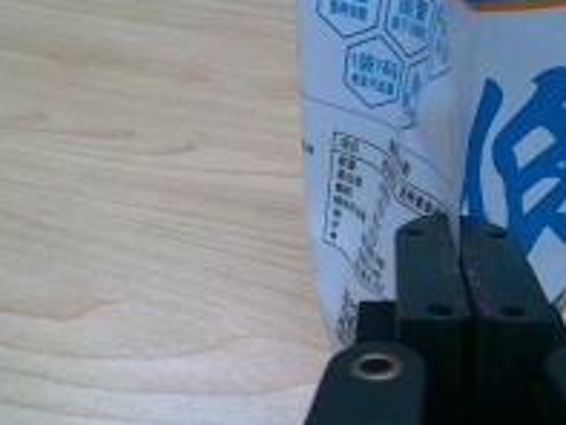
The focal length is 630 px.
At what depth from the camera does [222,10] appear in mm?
423

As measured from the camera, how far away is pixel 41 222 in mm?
280

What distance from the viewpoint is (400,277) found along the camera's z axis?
0.291 ft

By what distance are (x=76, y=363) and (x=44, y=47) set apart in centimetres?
23.3

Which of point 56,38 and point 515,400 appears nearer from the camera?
point 515,400

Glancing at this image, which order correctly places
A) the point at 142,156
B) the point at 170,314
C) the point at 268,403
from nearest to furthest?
the point at 268,403 < the point at 170,314 < the point at 142,156

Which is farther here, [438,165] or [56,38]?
[56,38]

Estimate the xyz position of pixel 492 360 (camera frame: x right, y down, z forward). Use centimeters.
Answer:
(2.6, 1.9, 7.4)

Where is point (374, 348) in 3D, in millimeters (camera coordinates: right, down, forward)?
(11, 17, 75)

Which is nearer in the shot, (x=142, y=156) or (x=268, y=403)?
(x=268, y=403)

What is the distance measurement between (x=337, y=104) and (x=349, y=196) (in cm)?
2.1

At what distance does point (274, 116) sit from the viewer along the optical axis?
1.079ft

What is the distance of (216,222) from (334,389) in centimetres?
20.7

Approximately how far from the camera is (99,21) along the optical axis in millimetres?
416

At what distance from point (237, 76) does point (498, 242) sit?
28.2cm

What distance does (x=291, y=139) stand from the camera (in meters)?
0.314

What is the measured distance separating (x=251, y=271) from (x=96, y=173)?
0.317 feet

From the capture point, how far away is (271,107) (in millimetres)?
335

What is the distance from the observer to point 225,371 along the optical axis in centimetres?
21.5

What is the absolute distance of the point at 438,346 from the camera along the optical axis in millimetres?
77

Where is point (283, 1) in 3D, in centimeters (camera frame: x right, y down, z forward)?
(0.2, -14.0, 43.0)

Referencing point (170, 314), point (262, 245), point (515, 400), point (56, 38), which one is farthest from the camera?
point (56, 38)

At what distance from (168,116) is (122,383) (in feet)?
0.516
